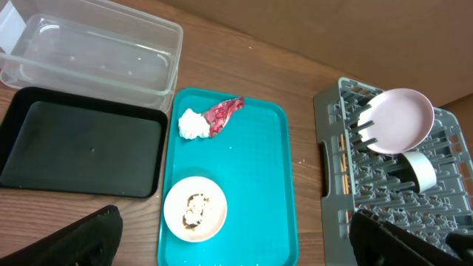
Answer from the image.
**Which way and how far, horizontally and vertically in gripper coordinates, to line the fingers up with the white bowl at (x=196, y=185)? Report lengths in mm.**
82 millimetres to the left, then 233 millimetres down.

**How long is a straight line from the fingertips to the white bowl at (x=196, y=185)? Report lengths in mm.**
403 millimetres.

